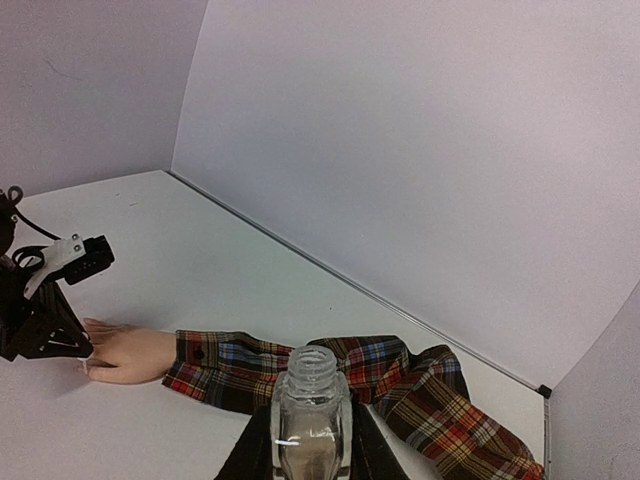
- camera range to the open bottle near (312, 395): 0.082 metres
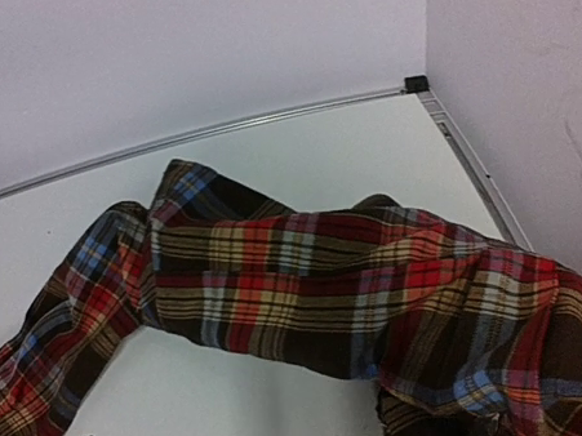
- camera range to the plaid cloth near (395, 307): 0.241 metres
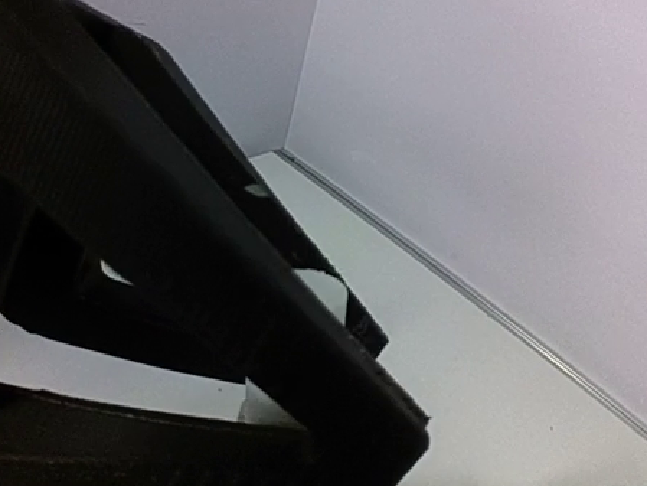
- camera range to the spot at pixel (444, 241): 0.764 metres
